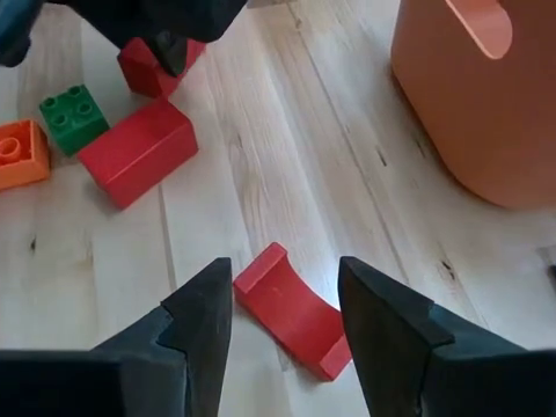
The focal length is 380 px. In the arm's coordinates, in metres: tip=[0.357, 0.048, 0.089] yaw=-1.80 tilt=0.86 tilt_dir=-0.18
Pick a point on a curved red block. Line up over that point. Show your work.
Curved red block: pixel (292, 307)
Going straight down, the gripper lands at: (275, 332)
Gap right in the image: about 0.009 m
Gap up in the image: about 0.011 m
Image right, in the arm's axes = (cos(yaw), sin(yaw)) = (cos(-1.80), sin(-1.80)) = (-0.227, -0.974)
Image up, in the arm's axes = (-sin(yaw), cos(yaw)) = (0.974, -0.227)
Move = gap right * image right + gap up * image up = 0.009 * (-0.227, -0.974) + 0.011 * (0.974, -0.227) = (0.009, -0.011) m
Target = tip + move = (0.357, 0.048) + (0.009, -0.011) = (0.366, 0.037) m
Length of the move = sqrt(0.009^2 + (-0.011)^2) = 0.014 m
Lined up already (within 0.02 m)? 0.014 < 0.02, so yes
